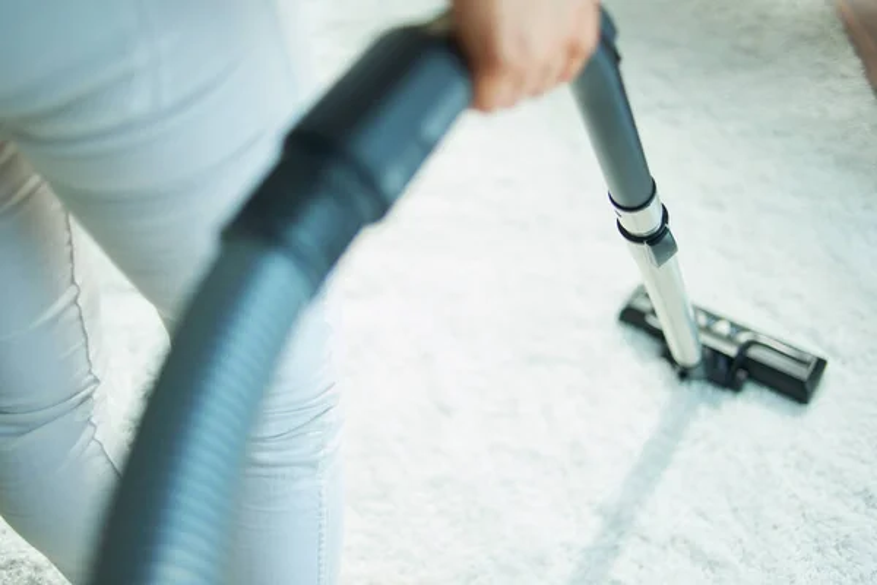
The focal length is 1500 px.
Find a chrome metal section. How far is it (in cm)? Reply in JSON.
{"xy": [670, 306], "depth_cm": 161.5}
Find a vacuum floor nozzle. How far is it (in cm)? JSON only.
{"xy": [737, 353], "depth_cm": 176.0}
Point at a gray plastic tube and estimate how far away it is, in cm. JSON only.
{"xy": [613, 125], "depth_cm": 132.4}
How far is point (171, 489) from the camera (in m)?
0.871
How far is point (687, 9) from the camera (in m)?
2.310
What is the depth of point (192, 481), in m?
0.876
